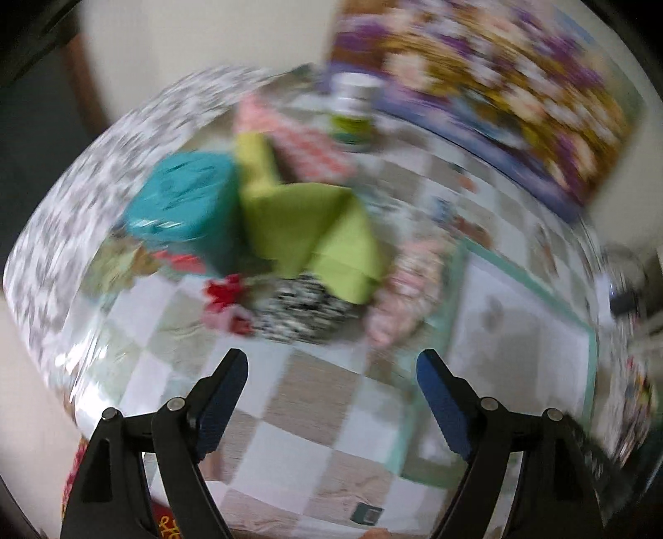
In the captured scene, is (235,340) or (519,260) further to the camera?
(519,260)

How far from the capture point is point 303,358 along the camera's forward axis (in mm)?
209

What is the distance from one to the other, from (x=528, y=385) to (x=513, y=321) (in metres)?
0.081

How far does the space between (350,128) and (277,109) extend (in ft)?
0.535

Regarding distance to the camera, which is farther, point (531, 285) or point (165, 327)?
point (531, 285)

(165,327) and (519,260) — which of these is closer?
(165,327)

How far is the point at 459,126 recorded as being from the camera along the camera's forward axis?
34.5cm

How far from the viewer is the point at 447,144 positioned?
0.366 meters

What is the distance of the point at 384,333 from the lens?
216 mm

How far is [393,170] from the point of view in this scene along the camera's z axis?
0.313 meters

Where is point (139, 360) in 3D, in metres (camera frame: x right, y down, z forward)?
(-0.180, 0.072, 0.184)

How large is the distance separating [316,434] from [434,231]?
0.816 ft

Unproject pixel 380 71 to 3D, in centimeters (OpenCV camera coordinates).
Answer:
(8.8, -37.3, 32.2)

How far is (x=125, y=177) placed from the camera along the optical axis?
10.46 inches

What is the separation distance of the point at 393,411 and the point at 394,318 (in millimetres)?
83

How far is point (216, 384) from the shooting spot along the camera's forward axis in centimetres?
7.9

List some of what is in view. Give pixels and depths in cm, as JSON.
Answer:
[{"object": "pink striped cloth", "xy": [307, 141], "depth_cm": 21.1}, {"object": "teal box", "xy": [187, 207], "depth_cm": 15.3}, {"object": "pink scrunchie", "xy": [402, 290], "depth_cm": 21.3}, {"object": "red bow", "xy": [224, 290], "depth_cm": 20.1}, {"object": "white bottle", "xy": [354, 108], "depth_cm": 25.3}, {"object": "black-and-white scrunchie", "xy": [303, 311], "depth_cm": 20.3}]

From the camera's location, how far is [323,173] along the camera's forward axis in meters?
0.232
